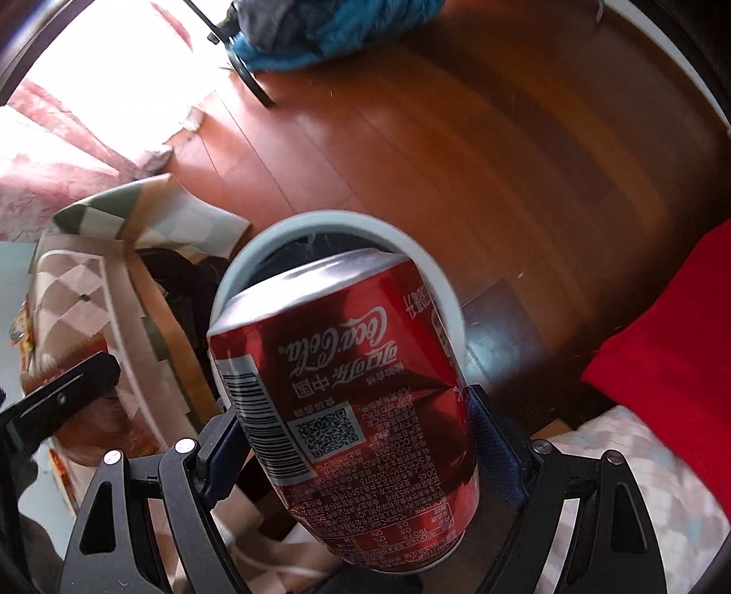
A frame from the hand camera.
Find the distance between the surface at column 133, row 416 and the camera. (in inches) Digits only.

8.0

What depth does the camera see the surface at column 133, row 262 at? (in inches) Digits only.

13.3

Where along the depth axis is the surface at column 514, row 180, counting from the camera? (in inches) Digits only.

17.9

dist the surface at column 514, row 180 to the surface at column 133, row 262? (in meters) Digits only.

0.682

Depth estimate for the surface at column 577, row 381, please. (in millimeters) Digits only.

398

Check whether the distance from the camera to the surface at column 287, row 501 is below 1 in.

No

